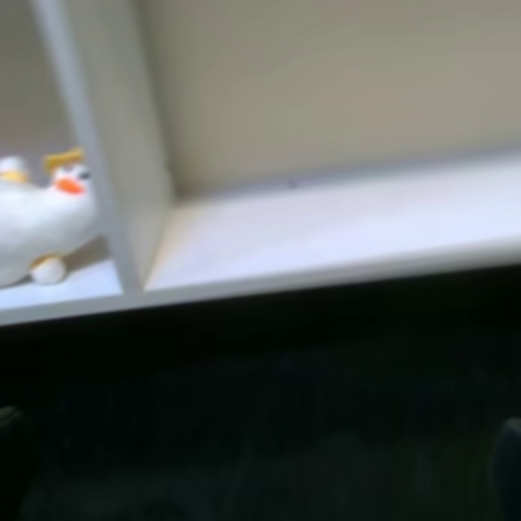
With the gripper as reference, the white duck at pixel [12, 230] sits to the left.
